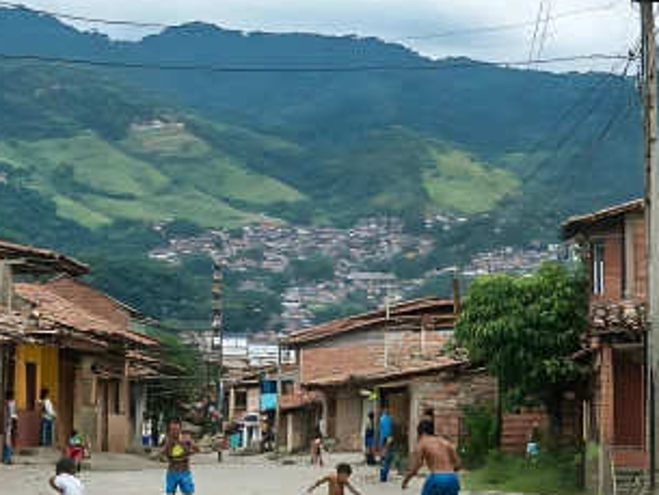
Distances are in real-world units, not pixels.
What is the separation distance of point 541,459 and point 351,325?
32.2 meters

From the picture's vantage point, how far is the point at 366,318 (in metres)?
69.3

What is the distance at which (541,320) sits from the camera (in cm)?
3783

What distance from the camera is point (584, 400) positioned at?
40.0 metres

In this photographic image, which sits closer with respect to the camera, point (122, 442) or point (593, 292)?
point (593, 292)

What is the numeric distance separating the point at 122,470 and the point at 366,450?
8826 millimetres

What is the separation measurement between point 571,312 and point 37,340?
12.6 m

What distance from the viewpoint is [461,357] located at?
50.3 meters

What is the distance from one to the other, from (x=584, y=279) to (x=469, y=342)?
3486 mm

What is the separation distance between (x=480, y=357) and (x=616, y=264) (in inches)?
143

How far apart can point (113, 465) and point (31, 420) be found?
2409mm

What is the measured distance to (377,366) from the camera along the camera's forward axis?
224 ft

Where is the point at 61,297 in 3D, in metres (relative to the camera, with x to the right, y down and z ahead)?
(-10.21, 1.90, 68.05)

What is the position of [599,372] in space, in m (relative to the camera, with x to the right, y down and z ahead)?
(5.04, 2.36, 34.47)

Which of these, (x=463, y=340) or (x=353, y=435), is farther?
(x=353, y=435)

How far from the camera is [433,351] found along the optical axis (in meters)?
62.3

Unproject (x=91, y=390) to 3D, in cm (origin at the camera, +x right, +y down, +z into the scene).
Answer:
(-728, 438, 5479)

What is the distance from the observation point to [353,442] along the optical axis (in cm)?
6853

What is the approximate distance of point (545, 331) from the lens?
37.9 m

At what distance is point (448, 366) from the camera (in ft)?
165
